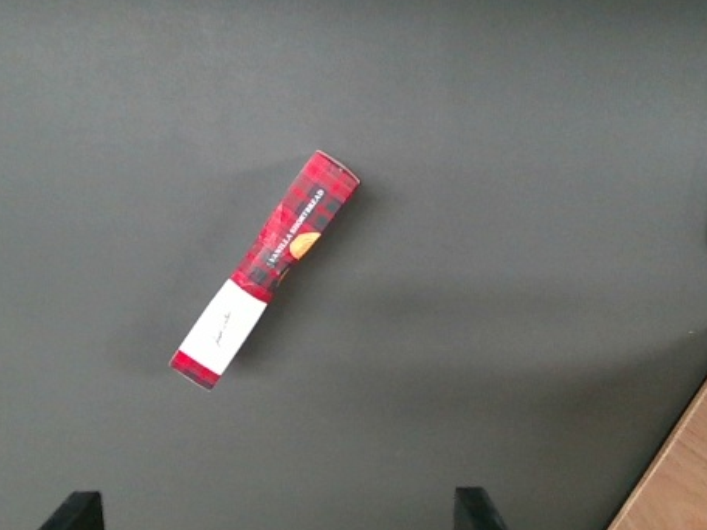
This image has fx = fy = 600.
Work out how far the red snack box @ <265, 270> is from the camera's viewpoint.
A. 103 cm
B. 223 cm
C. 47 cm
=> C
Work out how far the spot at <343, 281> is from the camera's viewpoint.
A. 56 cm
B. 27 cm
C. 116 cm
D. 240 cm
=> A
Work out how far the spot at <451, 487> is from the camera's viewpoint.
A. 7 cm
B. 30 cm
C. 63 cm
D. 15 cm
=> C
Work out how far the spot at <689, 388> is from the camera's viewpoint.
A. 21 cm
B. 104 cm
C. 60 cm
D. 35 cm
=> C
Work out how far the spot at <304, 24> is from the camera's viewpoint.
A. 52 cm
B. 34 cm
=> A
